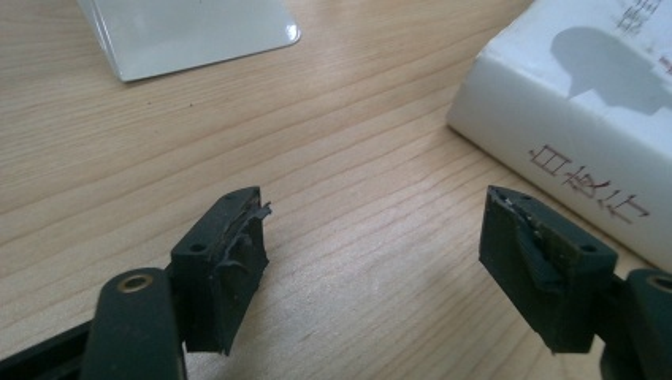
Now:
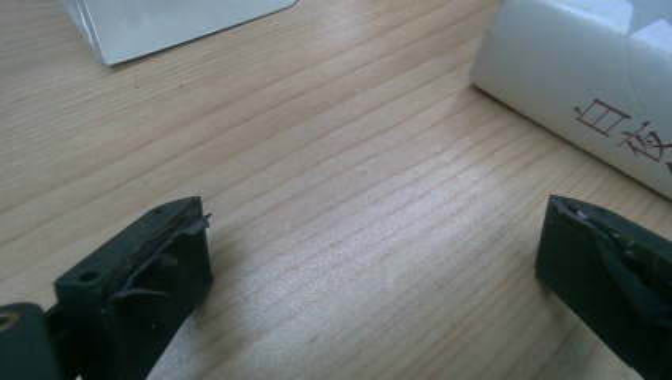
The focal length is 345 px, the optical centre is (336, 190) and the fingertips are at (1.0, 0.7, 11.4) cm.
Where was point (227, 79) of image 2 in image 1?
[234, 103]
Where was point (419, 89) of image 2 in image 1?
[403, 126]
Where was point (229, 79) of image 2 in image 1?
[235, 104]
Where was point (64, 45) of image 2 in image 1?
[79, 59]
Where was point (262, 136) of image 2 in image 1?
[265, 156]
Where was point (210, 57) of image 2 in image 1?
[218, 82]
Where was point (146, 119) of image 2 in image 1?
[157, 133]
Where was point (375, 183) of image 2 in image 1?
[364, 203]
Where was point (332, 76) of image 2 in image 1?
[328, 108]
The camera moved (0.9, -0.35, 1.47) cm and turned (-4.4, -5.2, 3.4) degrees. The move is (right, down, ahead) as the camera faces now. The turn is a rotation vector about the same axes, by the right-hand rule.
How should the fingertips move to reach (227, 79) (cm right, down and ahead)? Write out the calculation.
Same point in image 1: (234, 103)
Lens distortion: small
With the camera's turn undone = (234, 103) rotated by (4.4, 5.2, -3.4) degrees = (260, 82)
Shift in x = 260 - 227 = 33 px
Pixels from centre = 260 - 336 = -76 px
Depth = (focal length × move right - pixels from centre × move ahead) / shift = (345 × 0.9 - (-76) × 1.47) / 33 = (310.5 - (-111.72)) / 33 = 422.22 / 33 = 12.8 cm
Right of the camera = (x - centre x) × depth / focal length = (227 - 336) × 12.8 / 345 = -4.0 cm
Down from the camera = (y - centre y) × depth / focal length = (79 - 190) × 12.8 / 345 = -4.1 cm
Offset = (right, down, depth) - fingertips = (-4.0, -4.1, 12.8) - (1.0, 0.7, 11.4) = (-5.0, -4.8, 1.4) cm
Between the fingers? no
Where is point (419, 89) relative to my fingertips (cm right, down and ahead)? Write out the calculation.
Same point in image 1: (403, 126)
Lens distortion: small
With the camera's turn undone = (403, 126) rotated by (4.4, 5.2, -3.4) degrees = (433, 91)
Shift in x = 433 - 419 = 14 px
Pixels from centre = 433 - 336 = 97 px
Depth = (focal length × move right - pixels from centre × move ahead) / shift = (345 × 0.9 - 97 × 1.47) / 14 = (310.5 - 142.59) / 14 = 167.91 / 14 = 12.0 cm
Right of the camera = (x - centre x) × depth / focal length = (419 - 336) × 12.0 / 345 = 2.9 cm
Down from the camera = (y - centre y) × depth / focal length = (89 - 190) × 12.0 / 345 = -3.5 cm
Offset = (right, down, depth) - fingertips = (2.9, -3.5, 12.0) - (1.0, 0.7, 11.4) = (1.9, -4.2, 0.6) cm
Between the fingers? no
